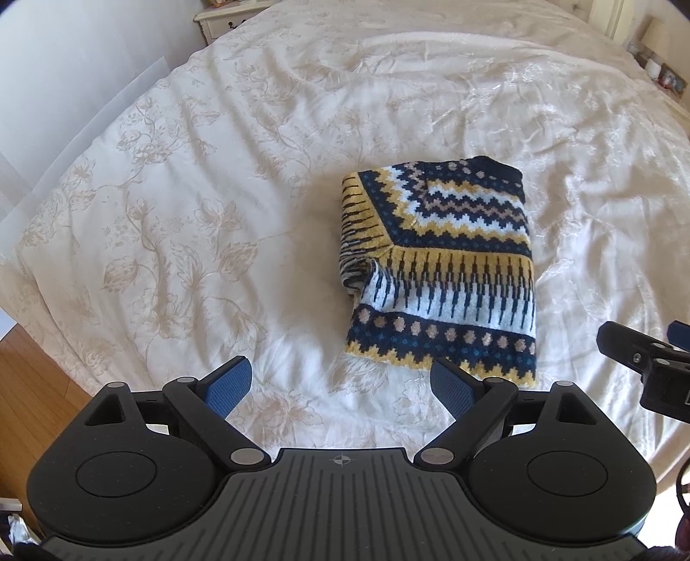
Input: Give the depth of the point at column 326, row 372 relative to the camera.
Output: 259 mm
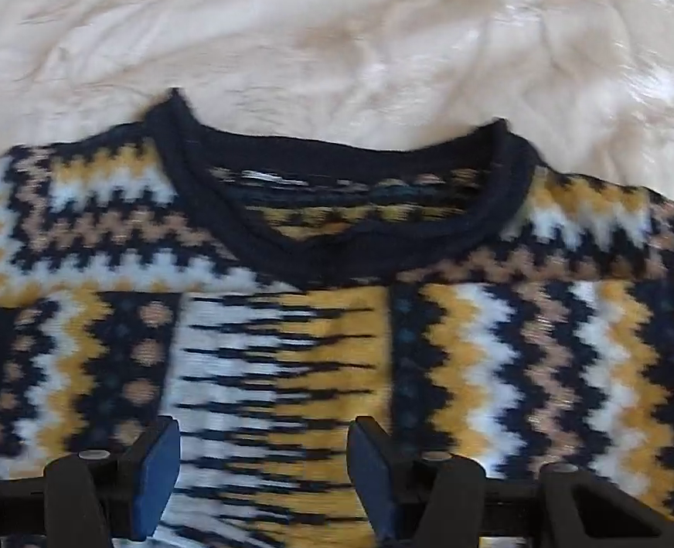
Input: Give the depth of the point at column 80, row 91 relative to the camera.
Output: 308 mm
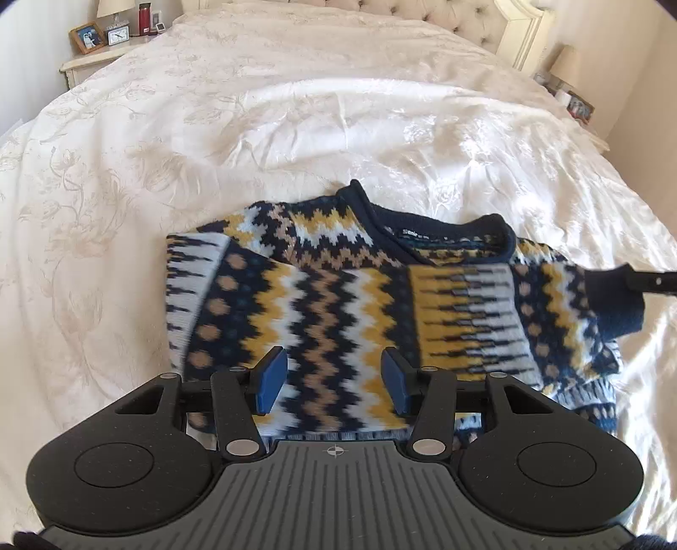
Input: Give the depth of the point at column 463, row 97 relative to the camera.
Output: 566 mm
